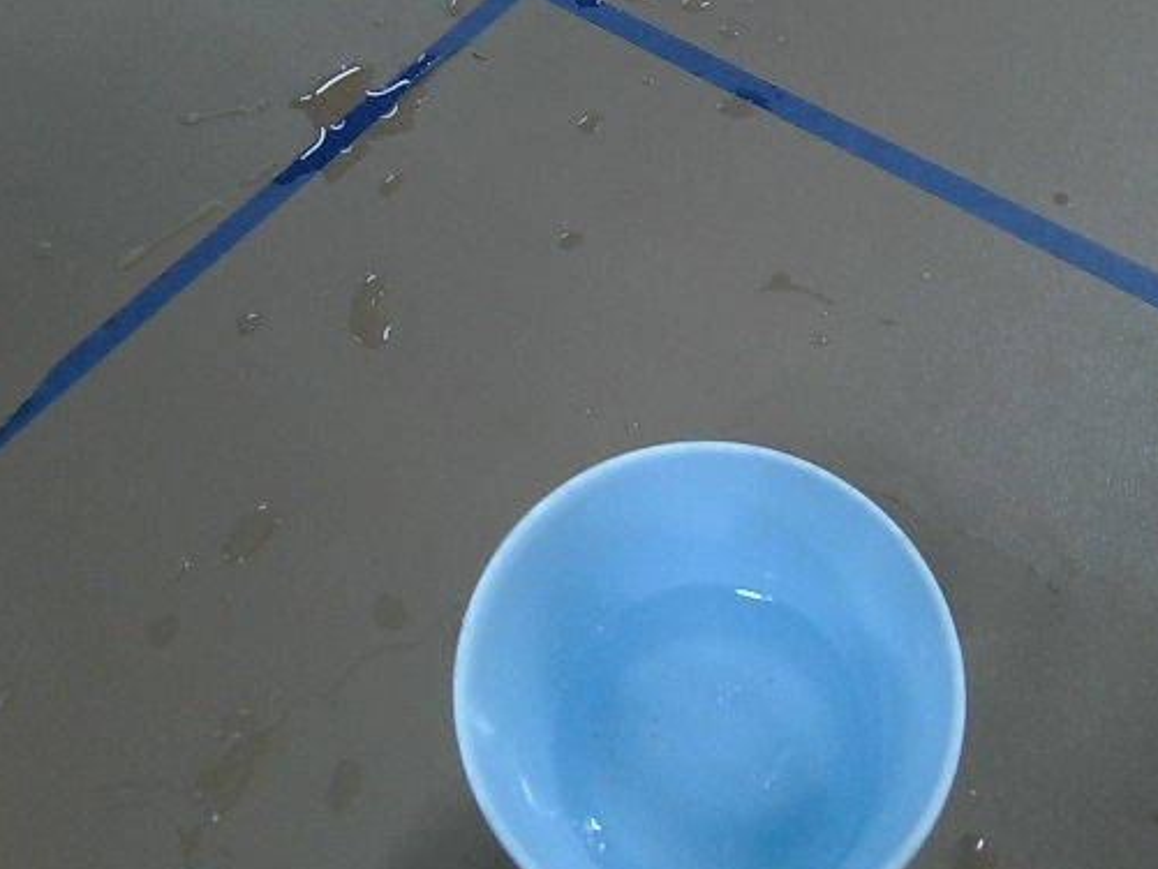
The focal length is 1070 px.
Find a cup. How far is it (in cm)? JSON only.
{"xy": [708, 664], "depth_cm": 22.5}
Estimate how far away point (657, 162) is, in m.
0.315
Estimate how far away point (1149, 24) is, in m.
0.326
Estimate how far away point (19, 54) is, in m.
0.363
